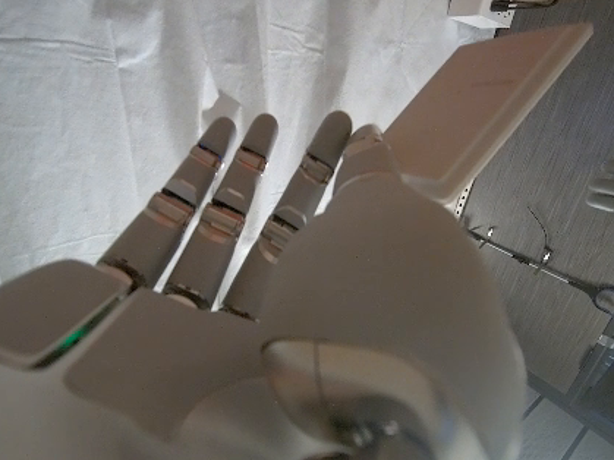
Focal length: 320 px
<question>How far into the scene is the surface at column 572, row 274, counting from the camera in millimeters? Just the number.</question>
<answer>1748</answer>
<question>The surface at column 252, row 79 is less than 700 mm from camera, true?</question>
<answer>yes</answer>
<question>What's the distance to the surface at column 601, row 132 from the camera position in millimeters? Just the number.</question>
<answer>1615</answer>
